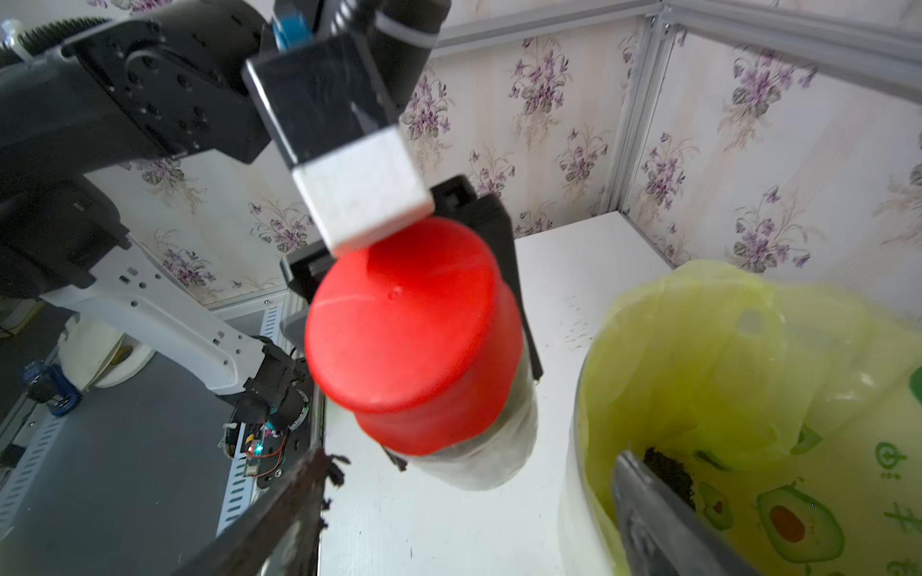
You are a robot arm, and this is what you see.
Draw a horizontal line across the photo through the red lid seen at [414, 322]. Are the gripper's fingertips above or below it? below
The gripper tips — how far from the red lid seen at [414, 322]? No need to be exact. 5 centimetres
